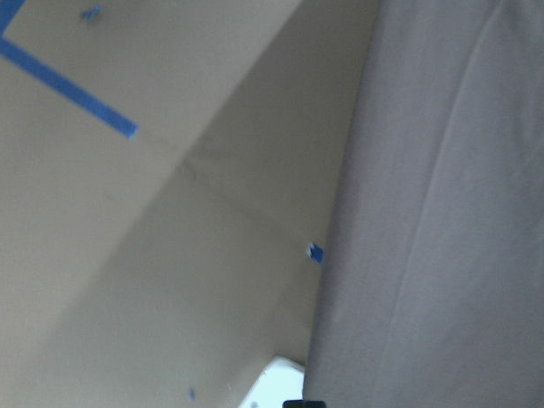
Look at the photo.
Looking through the camera, the spot at x=273, y=265 is about 32.2 centimeters away.
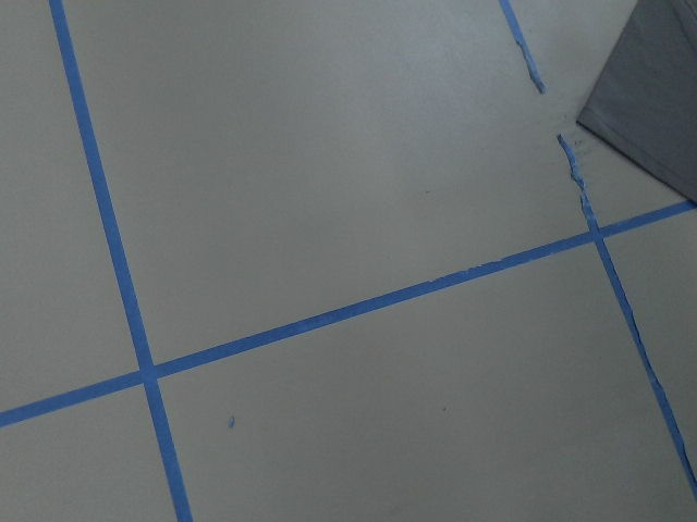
Looking through the camera, the spot at x=28, y=369 is about 36.4 centimeters away.
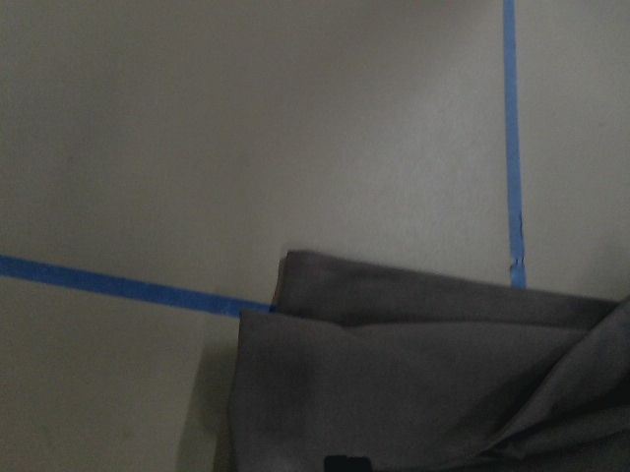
Looking through the camera, the spot at x=119, y=416 is about 19.6 centimeters away.
